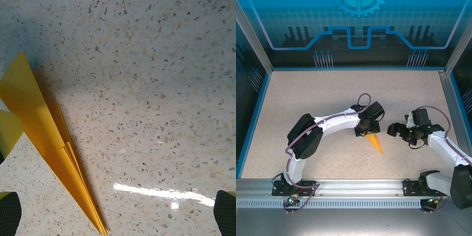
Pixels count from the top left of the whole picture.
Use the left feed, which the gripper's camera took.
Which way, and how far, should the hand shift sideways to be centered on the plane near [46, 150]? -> Approximately 0.071 metres to the left.
